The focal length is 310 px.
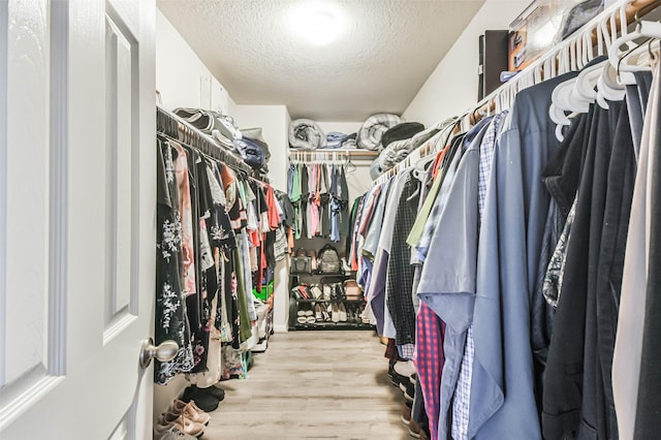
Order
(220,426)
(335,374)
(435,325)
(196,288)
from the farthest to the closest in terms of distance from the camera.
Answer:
(335,374) > (220,426) > (196,288) > (435,325)

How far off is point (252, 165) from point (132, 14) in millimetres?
1839

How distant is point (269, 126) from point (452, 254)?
2.89 metres

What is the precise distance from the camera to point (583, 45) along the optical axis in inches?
24.9

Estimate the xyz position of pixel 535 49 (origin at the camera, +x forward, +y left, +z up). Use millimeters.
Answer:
(1139, -765, 637)

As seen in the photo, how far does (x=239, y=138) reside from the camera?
210cm

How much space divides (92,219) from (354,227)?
2.42 metres

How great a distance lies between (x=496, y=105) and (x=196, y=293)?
3.98 feet

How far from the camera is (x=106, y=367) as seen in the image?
20.2 inches

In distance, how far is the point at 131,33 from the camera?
60 centimetres

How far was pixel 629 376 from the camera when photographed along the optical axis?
0.38 m

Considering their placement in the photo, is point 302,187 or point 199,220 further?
point 302,187

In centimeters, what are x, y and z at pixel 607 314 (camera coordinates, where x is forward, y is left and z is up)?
(45, -40, -14)

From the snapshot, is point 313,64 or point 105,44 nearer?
point 105,44

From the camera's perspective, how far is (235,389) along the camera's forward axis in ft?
7.02

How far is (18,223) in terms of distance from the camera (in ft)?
1.10

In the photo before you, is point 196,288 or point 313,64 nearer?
point 196,288

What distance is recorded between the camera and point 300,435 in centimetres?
168

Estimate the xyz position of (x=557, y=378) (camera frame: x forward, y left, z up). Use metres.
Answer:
(0.51, -0.38, -0.26)

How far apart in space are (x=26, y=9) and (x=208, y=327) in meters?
1.22

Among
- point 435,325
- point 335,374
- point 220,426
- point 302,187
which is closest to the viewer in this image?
point 435,325

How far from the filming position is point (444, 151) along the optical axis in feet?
3.38

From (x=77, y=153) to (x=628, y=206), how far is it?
0.78 m
